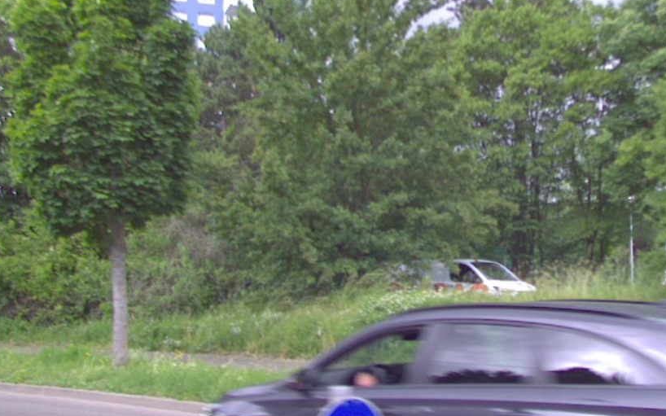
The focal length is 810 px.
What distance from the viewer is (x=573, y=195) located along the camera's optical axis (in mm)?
31018

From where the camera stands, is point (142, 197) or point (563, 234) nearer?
point (142, 197)

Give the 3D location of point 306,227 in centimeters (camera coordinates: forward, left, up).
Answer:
(2002, 63, -48)

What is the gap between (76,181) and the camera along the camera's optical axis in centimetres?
1409

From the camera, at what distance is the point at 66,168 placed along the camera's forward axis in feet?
46.6

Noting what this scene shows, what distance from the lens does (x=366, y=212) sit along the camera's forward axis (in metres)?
21.0

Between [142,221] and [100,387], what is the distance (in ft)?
12.8

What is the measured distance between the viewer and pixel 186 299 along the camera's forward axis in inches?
888

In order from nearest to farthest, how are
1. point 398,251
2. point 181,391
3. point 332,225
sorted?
point 181,391
point 332,225
point 398,251

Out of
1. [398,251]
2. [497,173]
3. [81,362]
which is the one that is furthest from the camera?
[497,173]

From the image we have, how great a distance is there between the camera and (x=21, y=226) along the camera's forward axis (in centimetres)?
3072

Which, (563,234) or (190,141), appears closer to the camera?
(190,141)

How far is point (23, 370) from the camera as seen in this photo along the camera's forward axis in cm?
1533

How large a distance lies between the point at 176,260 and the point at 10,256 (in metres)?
6.79

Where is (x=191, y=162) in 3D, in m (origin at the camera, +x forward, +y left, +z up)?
(15.64, 2.63, 0.80)

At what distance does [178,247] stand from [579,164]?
642 inches

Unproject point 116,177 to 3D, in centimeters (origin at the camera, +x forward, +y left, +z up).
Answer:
(1434, 369, 48)

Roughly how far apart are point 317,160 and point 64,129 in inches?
442

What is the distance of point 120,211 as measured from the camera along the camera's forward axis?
14.6 m

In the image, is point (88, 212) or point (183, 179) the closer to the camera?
point (88, 212)

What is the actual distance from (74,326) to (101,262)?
2.11 meters

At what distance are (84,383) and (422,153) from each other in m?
10.3

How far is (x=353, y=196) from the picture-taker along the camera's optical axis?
21758 mm
